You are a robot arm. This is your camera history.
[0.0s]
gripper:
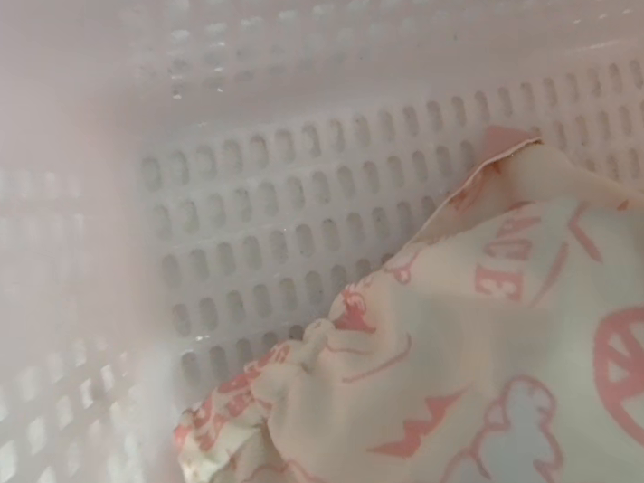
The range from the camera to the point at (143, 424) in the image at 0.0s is 7.6 inches.
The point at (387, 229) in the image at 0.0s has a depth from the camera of 8.8 inches.
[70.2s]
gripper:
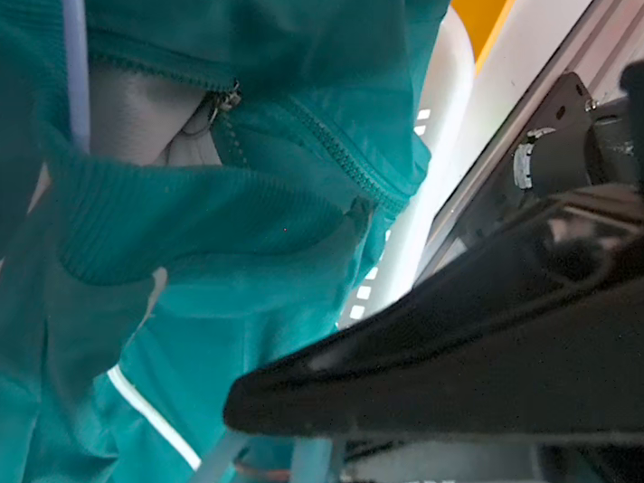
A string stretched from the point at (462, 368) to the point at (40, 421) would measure 4.2 inches.
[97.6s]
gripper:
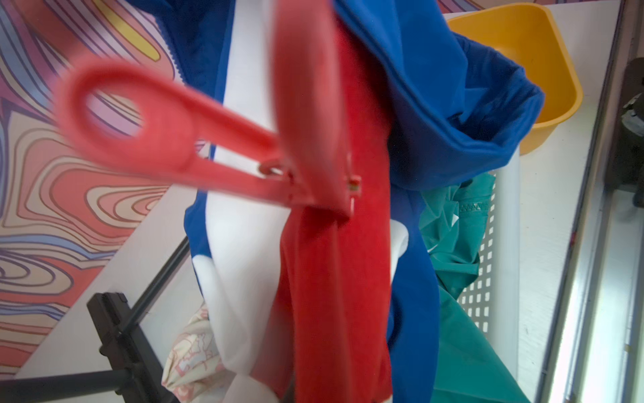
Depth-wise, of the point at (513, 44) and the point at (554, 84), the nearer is the point at (554, 84).
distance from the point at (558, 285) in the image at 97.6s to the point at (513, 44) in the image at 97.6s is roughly 14.0 inches
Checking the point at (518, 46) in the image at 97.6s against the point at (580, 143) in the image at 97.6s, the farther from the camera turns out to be the point at (518, 46) in the image at 97.6s.
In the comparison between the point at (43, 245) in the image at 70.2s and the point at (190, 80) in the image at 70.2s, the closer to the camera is the point at (43, 245) in the image at 70.2s.
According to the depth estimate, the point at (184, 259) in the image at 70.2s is 5.9 inches from the camera.
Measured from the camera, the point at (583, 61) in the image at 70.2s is 22.9 inches away.
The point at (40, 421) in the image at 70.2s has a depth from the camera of 5.7 inches.
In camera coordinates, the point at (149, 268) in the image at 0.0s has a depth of 7.9 inches.
